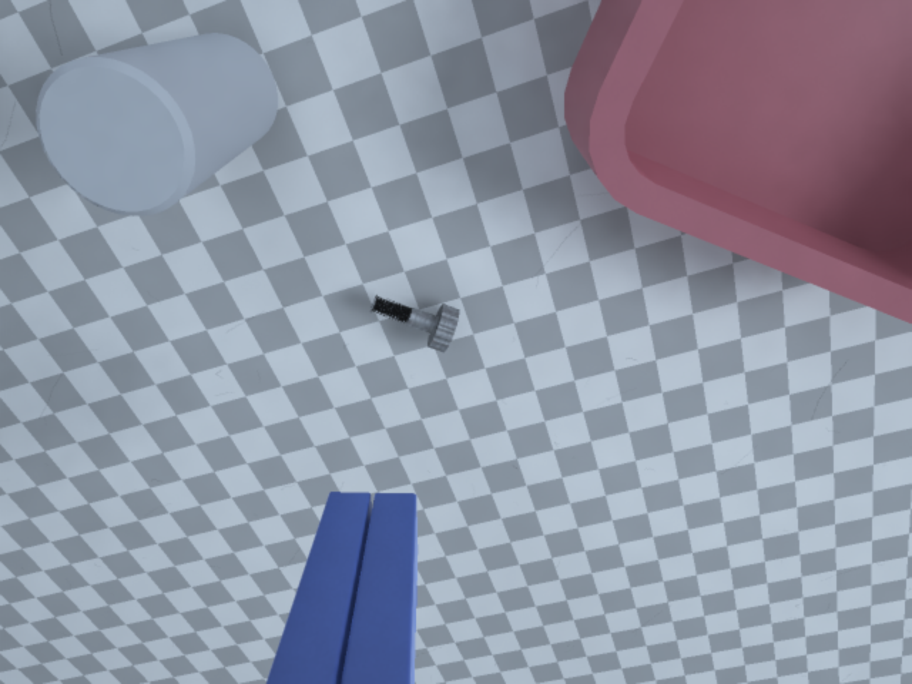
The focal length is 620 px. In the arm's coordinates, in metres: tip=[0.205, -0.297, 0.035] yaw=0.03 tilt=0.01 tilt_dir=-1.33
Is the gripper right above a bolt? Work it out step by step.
Bolt: pixel (423, 321)
Going straight down, the gripper lands at: (406, 334)
Offset right in the picture ≈ 0.006 m
Offset up in the picture ≈ 0.010 m
Picture right, in the arm's axes = (cos(yaw), sin(yaw)) = (cos(0.03), sin(0.03)) = (1.000, 0.030)
Picture up, in the arm's axes = (-sin(yaw), cos(yaw)) = (-0.030, 1.000)
Move = offset right × picture right + offset up × picture up = 0.006 × (1.000, 0.030) + 0.010 × (-0.030, 1.000) = (0.006, 0.010) m
Goal = tip + move = (0.205, -0.297) + (0.006, 0.010) = (0.211, -0.287) m
Length of the move = √(0.006² + 0.010²) = 0.012 m
Lined up (within 0.02 m)? 0.012 < 0.02, so yes
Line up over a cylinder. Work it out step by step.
Cylinder: pixel (154, 118)
Going straight down, the gripper lands at: (406, 334)
Offset right in the picture ≈ -0.037 m
Offset up in the picture ≈ 0.078 m
Picture right, in the arm's axes = (cos(yaw), sin(yaw)) = (cos(0.03), sin(0.03)) = (1.000, 0.030)
Picture up, in the arm's axes = (-sin(yaw), cos(yaw)) = (-0.030, 1.000)
Move = offset right × picture right + offset up × picture up = -0.037 × (1.000, 0.030) + 0.078 × (-0.030, 1.000) = (-0.039, 0.077) m
Goal = tip + move = (0.205, -0.297) + (-0.039, 0.077) = (0.166, -0.220) m
Length of the move = √((-0.039)² + 0.077²) = 0.086 m
Lined up already (within 0.02 m)? 0.086 ≥ 0.02, so no
